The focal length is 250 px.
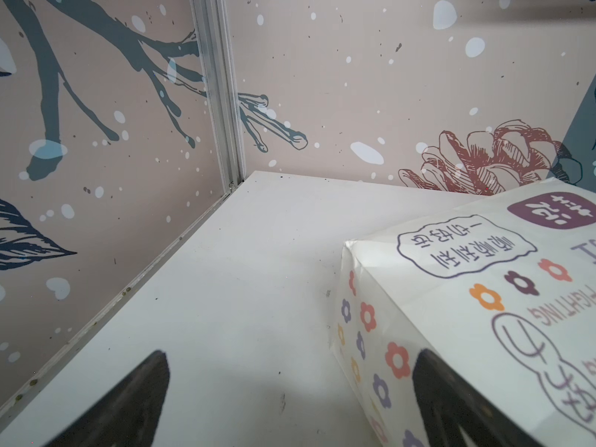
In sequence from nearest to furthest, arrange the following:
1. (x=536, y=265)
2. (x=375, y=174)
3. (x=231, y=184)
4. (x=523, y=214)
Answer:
1. (x=536, y=265)
2. (x=523, y=214)
3. (x=375, y=174)
4. (x=231, y=184)

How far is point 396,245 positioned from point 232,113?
43.6 centimetres

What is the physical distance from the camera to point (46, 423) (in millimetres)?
176

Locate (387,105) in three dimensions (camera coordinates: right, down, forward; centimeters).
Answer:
(14.9, -18.5, 42.2)

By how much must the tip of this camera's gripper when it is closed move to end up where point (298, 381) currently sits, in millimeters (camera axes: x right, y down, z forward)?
(3, 68, 105)

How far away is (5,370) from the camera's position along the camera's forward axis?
0.224m

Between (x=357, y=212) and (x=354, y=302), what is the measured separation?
260 millimetres

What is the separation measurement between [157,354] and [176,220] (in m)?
0.365

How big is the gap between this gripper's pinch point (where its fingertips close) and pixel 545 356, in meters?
0.099

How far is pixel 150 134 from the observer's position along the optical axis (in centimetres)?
34.1

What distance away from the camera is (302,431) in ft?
0.575

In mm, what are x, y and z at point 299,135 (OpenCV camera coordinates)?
(2, -160, 483)

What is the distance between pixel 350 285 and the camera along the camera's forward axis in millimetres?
154

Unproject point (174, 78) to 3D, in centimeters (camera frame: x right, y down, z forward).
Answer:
(-18.7, -20.6, 36.9)

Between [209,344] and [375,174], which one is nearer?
[209,344]

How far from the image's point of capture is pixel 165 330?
0.768ft

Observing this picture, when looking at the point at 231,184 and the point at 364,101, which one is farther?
the point at 231,184

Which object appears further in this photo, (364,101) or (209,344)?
(364,101)

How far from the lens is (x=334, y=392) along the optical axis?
195 mm

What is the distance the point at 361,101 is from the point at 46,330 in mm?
506

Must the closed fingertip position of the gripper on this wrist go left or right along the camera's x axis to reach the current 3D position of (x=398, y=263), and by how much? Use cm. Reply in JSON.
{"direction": "right", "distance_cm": 5.7}

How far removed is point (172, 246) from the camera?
16.15 inches

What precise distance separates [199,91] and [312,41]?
0.670 feet

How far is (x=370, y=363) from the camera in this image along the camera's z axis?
143 millimetres

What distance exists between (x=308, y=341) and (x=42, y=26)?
1.176 feet

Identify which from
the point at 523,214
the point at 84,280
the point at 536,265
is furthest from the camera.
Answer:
the point at 84,280

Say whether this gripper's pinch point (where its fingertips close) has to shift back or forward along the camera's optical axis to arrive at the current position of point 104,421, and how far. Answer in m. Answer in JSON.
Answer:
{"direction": "back", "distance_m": 0.033}
